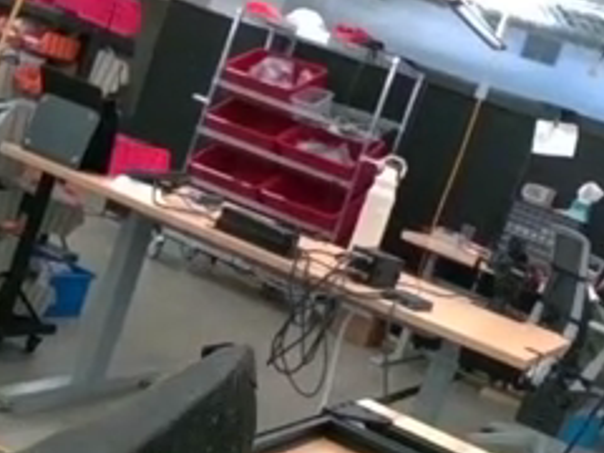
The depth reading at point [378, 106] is 4.7 m.
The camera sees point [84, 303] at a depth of 3.3 m.
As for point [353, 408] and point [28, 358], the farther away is point [28, 358].
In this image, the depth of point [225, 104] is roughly 4.8 m.
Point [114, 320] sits 2.8 m from the camera.
